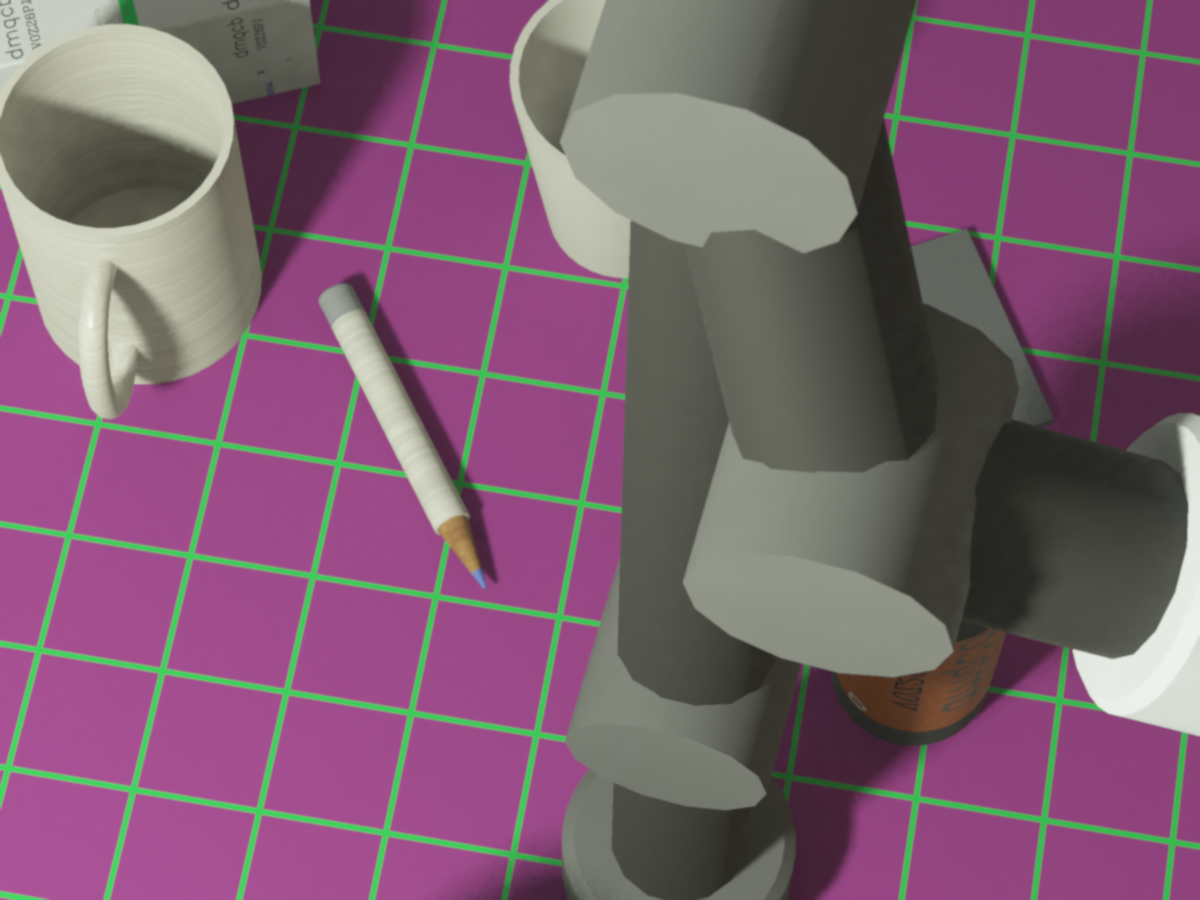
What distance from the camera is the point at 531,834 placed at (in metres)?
1.177

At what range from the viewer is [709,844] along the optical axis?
3.542ft

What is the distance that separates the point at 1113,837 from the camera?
1178mm

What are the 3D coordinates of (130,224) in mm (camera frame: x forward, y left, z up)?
(1269, 173, 83)

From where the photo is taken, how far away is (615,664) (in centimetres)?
97.3

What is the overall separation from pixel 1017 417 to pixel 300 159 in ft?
0.929

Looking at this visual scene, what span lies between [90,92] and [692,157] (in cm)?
58.4

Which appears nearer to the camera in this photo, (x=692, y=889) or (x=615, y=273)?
(x=692, y=889)

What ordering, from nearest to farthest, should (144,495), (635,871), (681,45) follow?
(681,45), (635,871), (144,495)

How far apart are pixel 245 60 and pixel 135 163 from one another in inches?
2.21

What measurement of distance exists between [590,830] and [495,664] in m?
0.087

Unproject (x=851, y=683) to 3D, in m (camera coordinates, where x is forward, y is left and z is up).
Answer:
(1.170, -0.085, -0.079)

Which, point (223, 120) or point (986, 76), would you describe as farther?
point (986, 76)

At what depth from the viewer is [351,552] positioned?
122.0 centimetres

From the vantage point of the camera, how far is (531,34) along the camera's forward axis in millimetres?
1198

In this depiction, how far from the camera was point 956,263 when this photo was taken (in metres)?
1.264

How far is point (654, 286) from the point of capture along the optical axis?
745mm

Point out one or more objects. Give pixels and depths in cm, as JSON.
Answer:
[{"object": "marker", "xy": [401, 423], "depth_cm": 122.6}]
